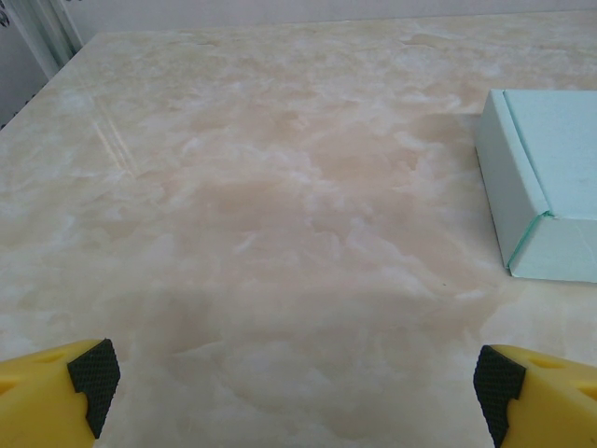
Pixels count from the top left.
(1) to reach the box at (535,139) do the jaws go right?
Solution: yes
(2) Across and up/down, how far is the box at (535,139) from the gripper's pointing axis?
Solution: right by 12 cm, up by 3 cm
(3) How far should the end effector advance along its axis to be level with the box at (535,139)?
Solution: 12 cm
